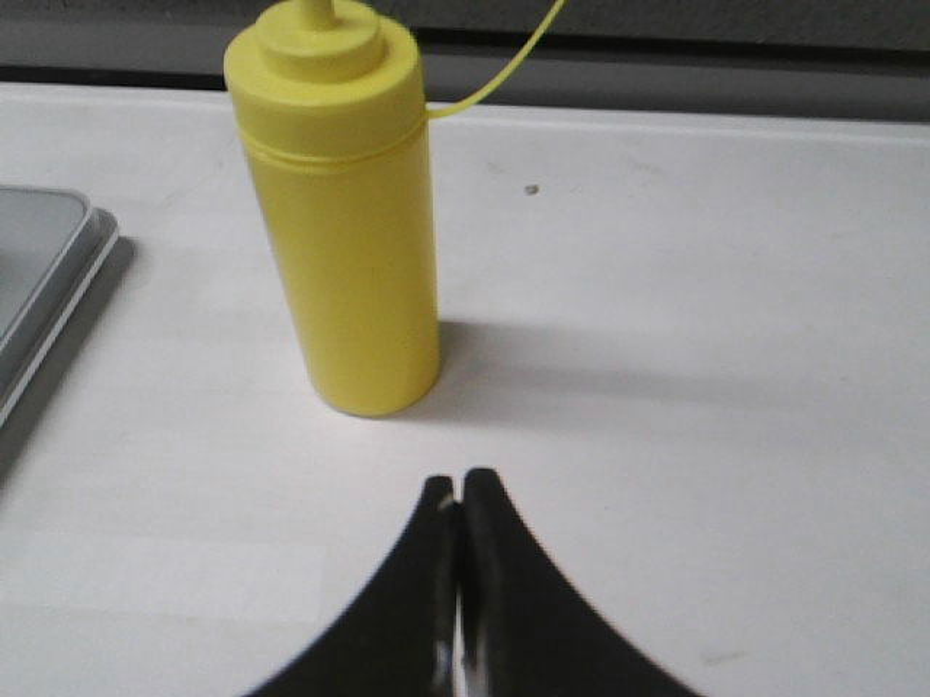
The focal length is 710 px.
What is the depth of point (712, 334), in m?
0.369
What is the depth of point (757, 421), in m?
0.337
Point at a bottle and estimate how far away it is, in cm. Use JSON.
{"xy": [324, 76], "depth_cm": 20.4}
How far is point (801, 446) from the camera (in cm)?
32.8
